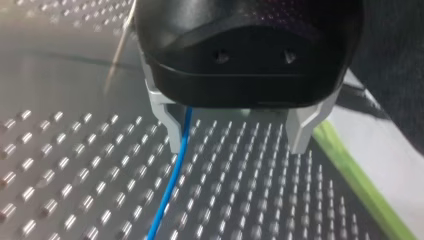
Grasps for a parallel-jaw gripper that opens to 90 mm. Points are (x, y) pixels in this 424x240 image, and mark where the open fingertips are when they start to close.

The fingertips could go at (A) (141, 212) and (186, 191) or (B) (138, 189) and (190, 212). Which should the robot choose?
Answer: B

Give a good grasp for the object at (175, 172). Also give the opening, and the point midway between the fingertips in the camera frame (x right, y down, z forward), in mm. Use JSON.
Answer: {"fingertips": [[146, 189], [185, 206]], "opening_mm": 30, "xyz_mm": [-34, 48, 213]}

